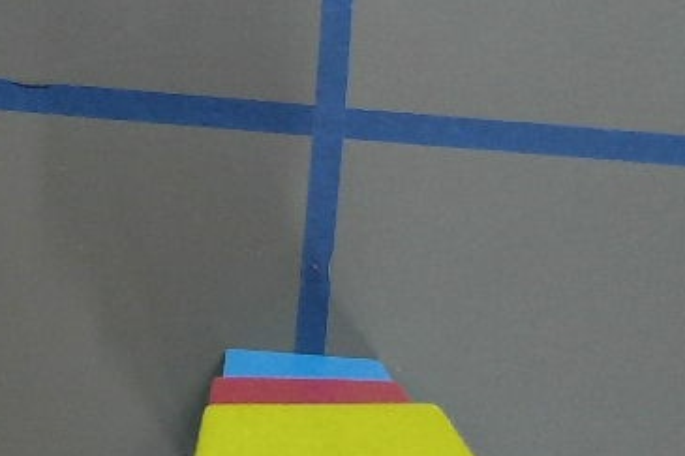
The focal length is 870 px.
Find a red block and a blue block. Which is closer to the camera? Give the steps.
Red block: pixel (237, 389), depth ≈ 22.1 cm
Blue block: pixel (308, 364), depth ≈ 27.2 cm
Comparison: 22.1 < 27.2
Closer: red block
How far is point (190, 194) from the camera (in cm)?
28.1
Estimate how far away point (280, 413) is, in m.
0.19
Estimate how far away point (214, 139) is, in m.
0.28
